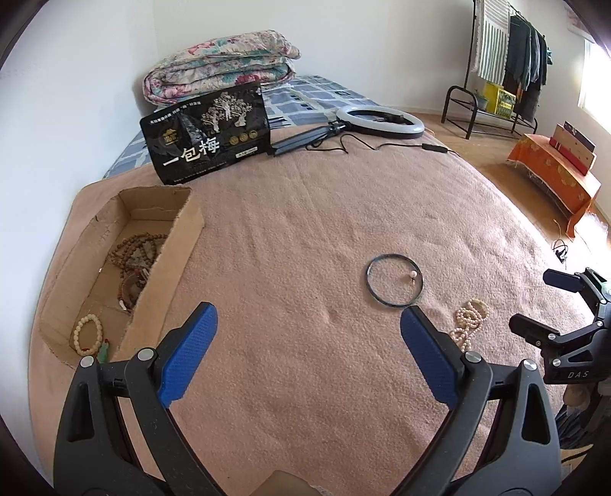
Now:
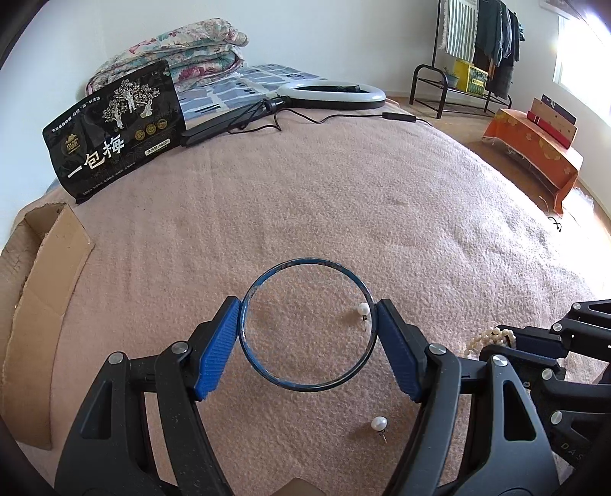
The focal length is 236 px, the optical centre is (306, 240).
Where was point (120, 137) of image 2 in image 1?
[216, 140]
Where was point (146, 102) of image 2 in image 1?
[240, 113]
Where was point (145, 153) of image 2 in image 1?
[236, 156]
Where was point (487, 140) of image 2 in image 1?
[511, 163]
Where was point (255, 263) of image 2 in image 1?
[349, 246]
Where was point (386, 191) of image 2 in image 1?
[424, 208]
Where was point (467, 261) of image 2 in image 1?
[472, 257]
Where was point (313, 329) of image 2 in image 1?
[386, 282]
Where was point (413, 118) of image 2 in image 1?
[445, 150]
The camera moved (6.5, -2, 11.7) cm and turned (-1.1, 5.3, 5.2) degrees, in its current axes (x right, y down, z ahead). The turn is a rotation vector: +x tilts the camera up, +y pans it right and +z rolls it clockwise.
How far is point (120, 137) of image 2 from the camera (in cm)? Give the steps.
Match in image 1: (216, 140)
Lens distortion: too large to triangulate
Estimated depth ≈ 25.1 cm
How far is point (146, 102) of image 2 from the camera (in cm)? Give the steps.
Match in image 1: (240, 113)
Lens distortion: too large to triangulate
Estimated depth ≈ 25.2 cm
